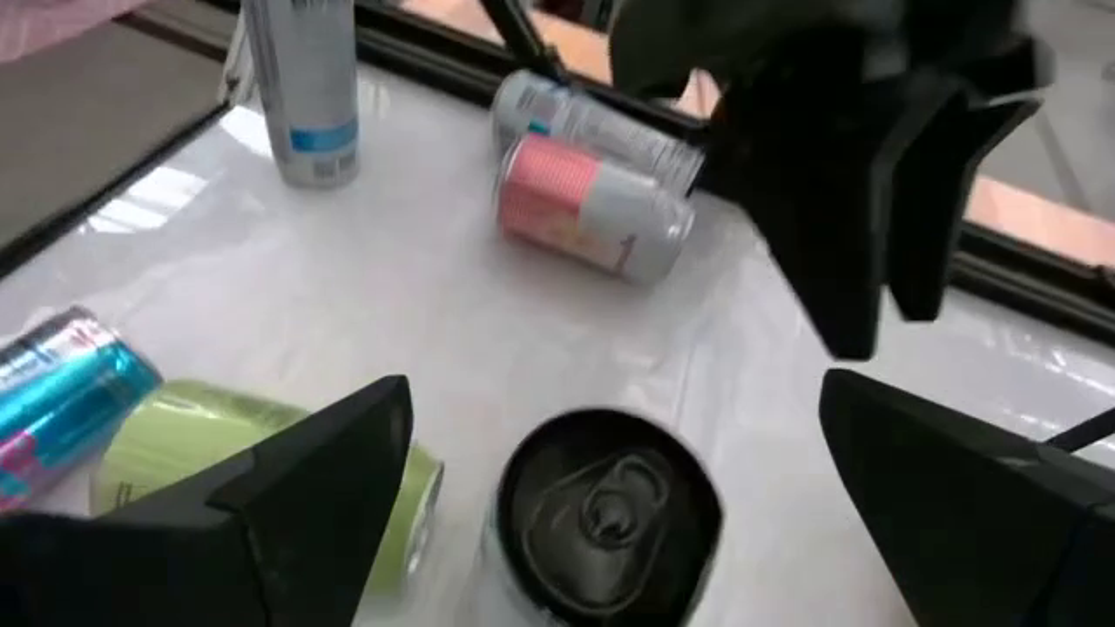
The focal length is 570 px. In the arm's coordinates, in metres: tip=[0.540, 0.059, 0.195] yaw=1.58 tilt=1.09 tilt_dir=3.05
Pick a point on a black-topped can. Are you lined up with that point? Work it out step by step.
Black-topped can: at (605, 516)
Spot straight below the gripper: (574, 480)
Gap right in the picture ≈ 0.007 m
Gap up in the picture ≈ -0.008 m
Picture right, in the arm's axes = (cos(yaw), sin(yaw)) = (cos(1.58), sin(1.58)) = (-0.009, 1.000)
Picture up, in the arm's axes = (-sin(yaw), cos(yaw)) = (-1.000, -0.009)
Move = gap right × picture right + gap up × picture up = 0.007 × (-0.009, 1.000) + (-0.008) × (-1.000, -0.009) = (0.008, 0.007) m
Target = tip + move = (0.540, 0.059) + (0.008, 0.007) = (0.548, 0.066) m
Distance to move = √(0.008² + 0.007²) = 0.011 m
Lined up (within 0.02 m)? 0.011 < 0.02, so yes
